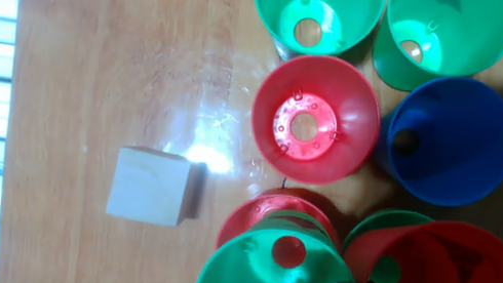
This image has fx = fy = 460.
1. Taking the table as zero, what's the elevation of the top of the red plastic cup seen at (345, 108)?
8.3 cm
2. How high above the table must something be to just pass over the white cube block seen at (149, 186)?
5.3 cm
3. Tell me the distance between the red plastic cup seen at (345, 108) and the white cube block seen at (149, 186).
15.1 cm
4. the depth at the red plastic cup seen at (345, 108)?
34.1 cm
